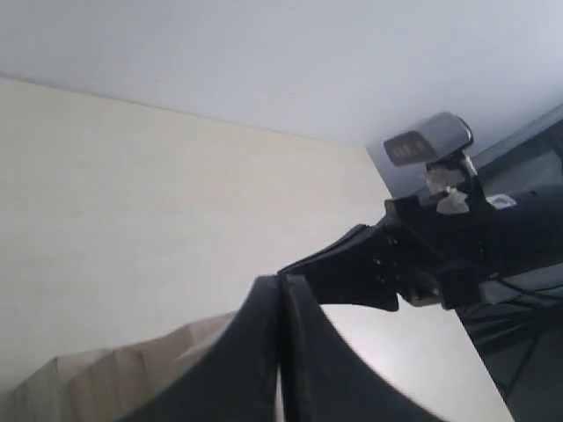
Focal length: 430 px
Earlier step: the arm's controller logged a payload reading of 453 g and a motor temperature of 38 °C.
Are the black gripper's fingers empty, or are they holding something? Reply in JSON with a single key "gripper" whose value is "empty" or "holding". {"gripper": "holding"}
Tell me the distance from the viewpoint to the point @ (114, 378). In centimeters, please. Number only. 22.2
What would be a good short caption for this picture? Robot gripper over a pale tabletop
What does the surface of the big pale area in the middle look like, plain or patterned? It looks plain and smooth, with no visible pattern.
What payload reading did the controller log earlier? 453 g
